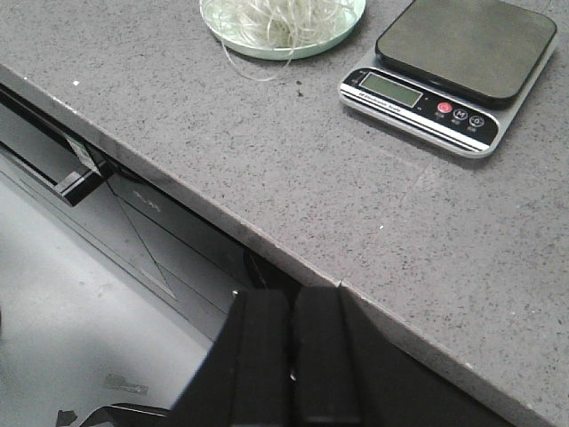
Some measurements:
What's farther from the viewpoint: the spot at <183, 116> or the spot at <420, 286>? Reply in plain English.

It's the spot at <183, 116>.

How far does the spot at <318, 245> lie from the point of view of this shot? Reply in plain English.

The spot at <318, 245> sits about 336 millimeters away.

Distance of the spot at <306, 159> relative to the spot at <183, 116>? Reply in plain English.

My estimate is 129 millimeters.

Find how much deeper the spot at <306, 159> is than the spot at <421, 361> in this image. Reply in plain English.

The spot at <306, 159> is 67 millimeters farther back.

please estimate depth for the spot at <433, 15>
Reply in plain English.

The depth is 439 millimeters.

